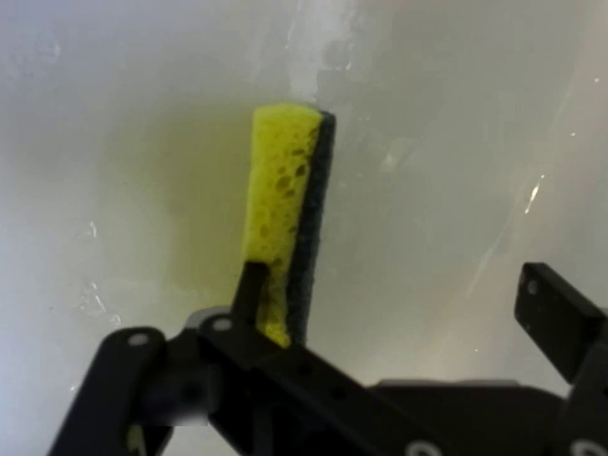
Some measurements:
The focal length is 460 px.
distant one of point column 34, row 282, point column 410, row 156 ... point column 410, row 156
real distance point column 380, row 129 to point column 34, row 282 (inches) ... 6.4
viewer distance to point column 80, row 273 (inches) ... 7.7
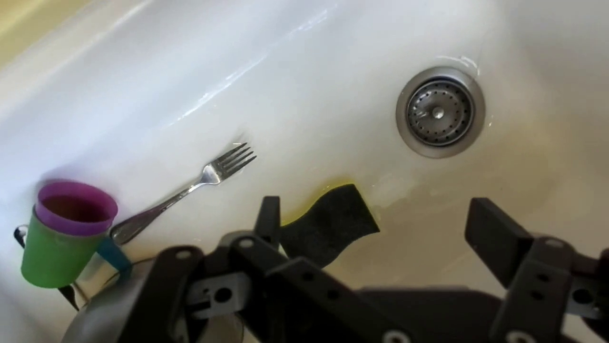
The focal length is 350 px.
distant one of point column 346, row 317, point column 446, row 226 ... point column 446, row 226
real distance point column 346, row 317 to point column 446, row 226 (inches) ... 16.3
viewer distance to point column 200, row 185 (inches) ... 16.8
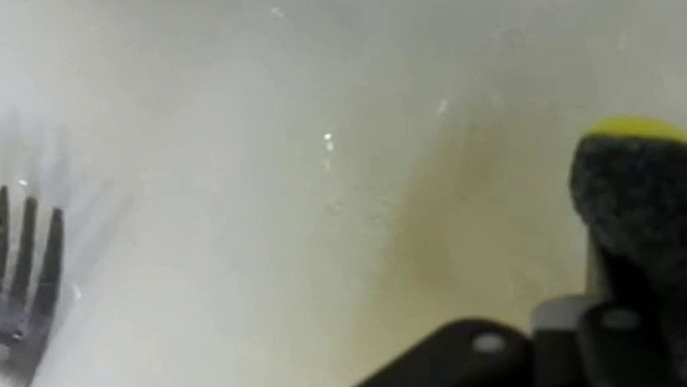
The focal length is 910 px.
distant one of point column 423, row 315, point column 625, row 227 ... point column 423, row 315
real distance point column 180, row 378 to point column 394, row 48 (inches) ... 4.2
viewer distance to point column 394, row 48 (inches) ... 9.0
